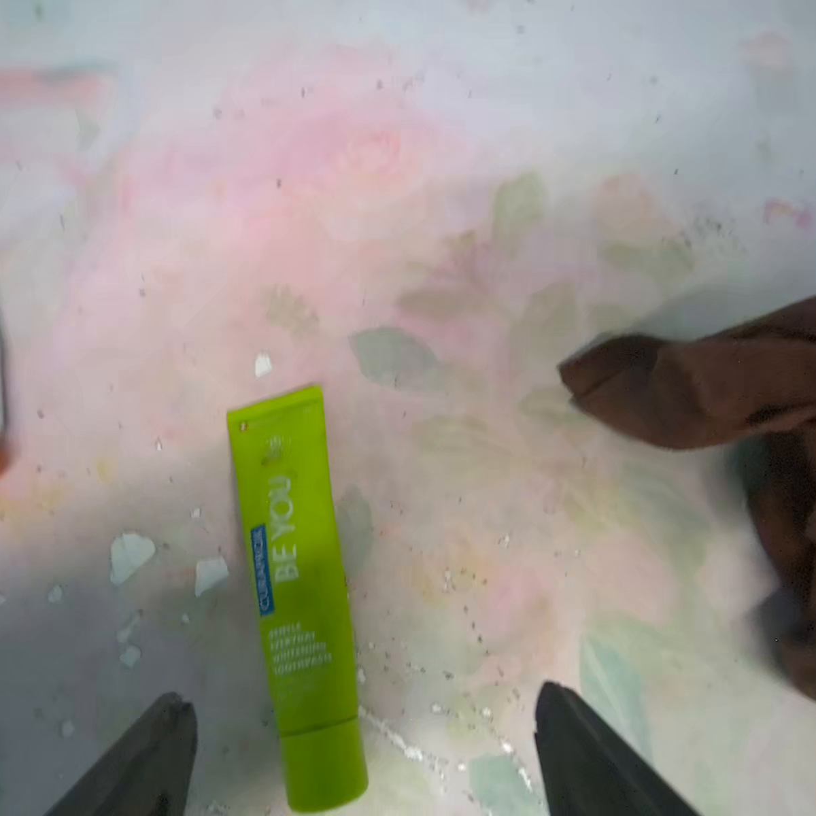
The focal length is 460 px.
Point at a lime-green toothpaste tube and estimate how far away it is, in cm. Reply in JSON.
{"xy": [277, 429], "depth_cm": 19.8}
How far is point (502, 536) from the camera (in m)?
0.200
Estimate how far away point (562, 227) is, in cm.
25.3
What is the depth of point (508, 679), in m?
0.183
